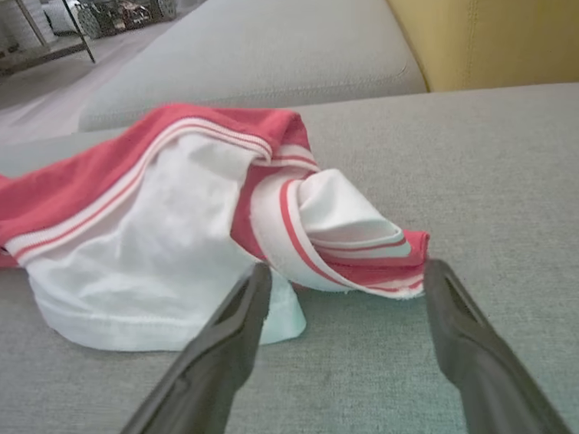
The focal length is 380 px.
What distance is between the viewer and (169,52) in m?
0.717

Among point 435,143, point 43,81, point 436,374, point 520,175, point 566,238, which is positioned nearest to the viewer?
point 436,374

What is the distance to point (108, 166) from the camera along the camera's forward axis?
21.6cm

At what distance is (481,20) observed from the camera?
0.431 m

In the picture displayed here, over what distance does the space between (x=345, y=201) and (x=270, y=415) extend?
0.094 metres

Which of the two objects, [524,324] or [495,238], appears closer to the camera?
[524,324]

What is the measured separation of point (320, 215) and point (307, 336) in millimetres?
56

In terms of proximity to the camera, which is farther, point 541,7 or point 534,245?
point 541,7

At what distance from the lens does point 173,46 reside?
75.1 centimetres

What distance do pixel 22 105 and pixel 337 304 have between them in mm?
2274

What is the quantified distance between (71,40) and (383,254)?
358.0 centimetres

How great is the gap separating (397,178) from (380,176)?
0.037 ft

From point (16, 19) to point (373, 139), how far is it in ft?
11.527

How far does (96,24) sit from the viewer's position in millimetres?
2977

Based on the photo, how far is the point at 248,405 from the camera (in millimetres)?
154

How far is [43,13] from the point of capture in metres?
3.108

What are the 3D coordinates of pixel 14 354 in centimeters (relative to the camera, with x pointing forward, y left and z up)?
(20.0, 13.7, -6.9)

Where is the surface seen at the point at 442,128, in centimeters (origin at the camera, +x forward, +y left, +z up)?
(29.5, -12.3, 7.1)

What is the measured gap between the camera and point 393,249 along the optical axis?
0.161m

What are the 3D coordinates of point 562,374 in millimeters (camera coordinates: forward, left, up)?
(133, -109, -63)

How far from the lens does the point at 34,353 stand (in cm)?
19.7

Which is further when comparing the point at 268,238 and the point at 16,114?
the point at 16,114

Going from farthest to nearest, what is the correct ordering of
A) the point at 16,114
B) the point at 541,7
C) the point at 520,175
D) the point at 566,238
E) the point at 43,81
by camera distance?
the point at 43,81 > the point at 16,114 > the point at 541,7 > the point at 520,175 > the point at 566,238
